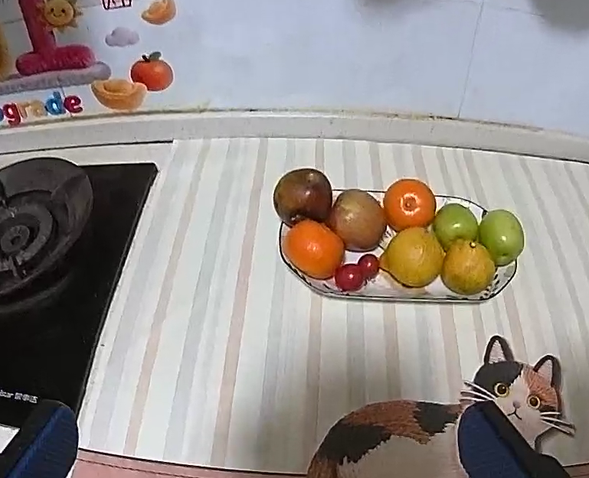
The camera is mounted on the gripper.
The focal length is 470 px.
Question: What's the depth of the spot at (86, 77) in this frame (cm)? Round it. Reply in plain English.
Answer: From where the picture was taken, the spot at (86, 77) is about 63 cm away.

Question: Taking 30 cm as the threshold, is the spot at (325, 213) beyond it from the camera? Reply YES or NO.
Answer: YES.

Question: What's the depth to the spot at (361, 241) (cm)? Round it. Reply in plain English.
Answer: The spot at (361, 241) is at a depth of 52 cm.

